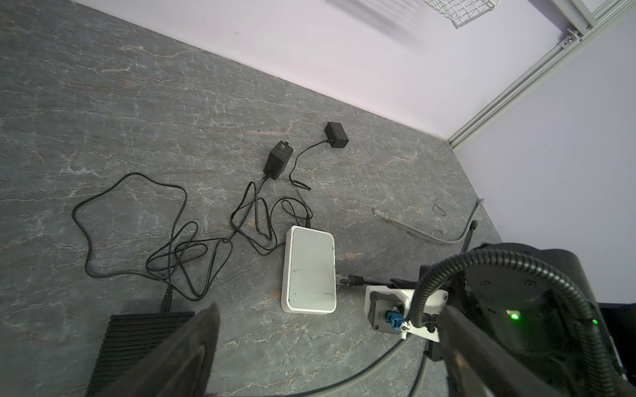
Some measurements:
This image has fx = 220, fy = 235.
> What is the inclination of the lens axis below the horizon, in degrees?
Around 49°.
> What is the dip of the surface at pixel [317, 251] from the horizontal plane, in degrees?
Around 3°.
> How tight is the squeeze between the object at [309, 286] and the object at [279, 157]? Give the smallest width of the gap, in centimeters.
Around 9.1 cm.
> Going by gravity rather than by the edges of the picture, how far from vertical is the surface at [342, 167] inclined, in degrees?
Around 90°.
